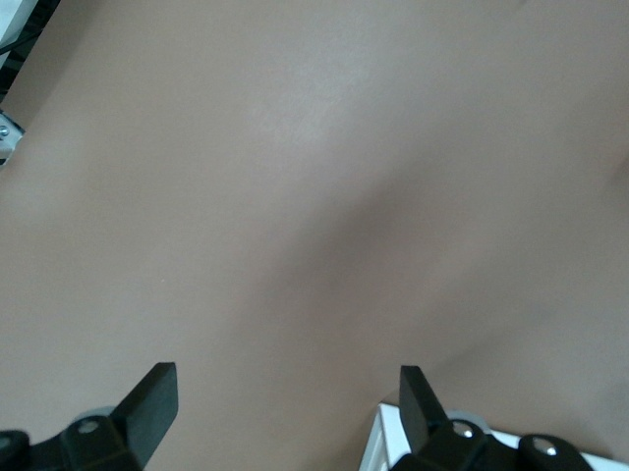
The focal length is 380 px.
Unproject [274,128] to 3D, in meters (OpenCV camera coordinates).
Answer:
(-0.048, -0.125, 0.435)

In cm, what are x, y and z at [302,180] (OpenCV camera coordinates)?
(-1.7, -6.7, 44.8)

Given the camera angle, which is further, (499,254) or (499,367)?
(499,367)

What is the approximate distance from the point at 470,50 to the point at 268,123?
0.232 metres

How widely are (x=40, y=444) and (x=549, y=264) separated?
505 mm

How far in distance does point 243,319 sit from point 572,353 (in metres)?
0.429

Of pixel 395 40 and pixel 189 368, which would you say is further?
pixel 189 368

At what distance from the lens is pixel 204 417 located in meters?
0.539

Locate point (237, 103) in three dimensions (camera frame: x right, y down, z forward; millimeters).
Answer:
(-90, -152, 430)

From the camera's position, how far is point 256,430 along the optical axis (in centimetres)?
54.0

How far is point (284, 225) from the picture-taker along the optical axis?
1.519 ft

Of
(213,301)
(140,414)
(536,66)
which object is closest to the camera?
(140,414)

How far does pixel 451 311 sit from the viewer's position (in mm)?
480

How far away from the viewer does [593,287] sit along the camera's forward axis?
46.4 cm

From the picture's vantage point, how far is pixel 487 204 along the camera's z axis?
1.459ft

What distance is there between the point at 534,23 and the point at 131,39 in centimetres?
43.5

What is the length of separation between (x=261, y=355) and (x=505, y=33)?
0.477m

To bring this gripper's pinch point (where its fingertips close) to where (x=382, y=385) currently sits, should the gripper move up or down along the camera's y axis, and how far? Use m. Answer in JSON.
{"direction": "down", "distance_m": 0.141}

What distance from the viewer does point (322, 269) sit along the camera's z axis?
0.475m

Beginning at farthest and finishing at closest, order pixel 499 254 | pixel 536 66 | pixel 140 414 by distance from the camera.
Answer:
1. pixel 499 254
2. pixel 536 66
3. pixel 140 414

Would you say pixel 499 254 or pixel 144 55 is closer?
pixel 144 55

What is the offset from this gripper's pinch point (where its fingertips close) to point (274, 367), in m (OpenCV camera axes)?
(-0.046, 0.117, 0.349)

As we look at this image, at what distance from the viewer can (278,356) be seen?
1.669 ft

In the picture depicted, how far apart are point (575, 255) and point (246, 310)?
0.412 metres

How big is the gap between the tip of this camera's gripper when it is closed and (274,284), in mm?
322

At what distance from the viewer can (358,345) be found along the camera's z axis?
0.499m

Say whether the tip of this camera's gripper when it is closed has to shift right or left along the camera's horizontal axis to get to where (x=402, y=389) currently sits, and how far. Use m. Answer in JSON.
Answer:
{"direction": "right", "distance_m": 0.043}
